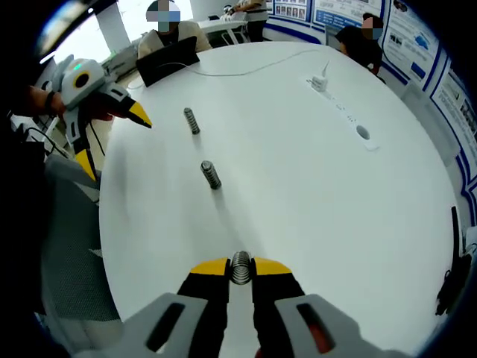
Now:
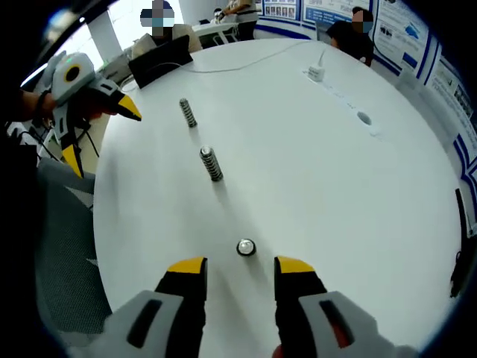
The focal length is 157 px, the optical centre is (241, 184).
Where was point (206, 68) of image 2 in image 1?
[212, 72]
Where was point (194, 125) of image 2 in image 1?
[198, 132]
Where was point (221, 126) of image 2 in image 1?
[223, 135]
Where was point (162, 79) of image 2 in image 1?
[169, 79]
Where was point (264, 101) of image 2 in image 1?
[265, 111]
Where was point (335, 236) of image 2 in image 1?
[319, 245]
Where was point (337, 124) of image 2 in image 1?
[334, 138]
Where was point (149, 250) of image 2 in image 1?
[152, 248]
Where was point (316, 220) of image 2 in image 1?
[303, 230]
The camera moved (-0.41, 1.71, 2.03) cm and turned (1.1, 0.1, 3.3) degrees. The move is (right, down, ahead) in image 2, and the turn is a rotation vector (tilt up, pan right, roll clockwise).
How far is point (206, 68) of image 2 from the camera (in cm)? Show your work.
Same point in image 1: (212, 72)
Lens distortion: too large to triangulate
Estimated depth ≈ 37.8 cm
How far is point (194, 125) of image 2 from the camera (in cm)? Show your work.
Same point in image 1: (198, 132)
Lens distortion: too large to triangulate
Estimated depth ≈ 25.6 cm
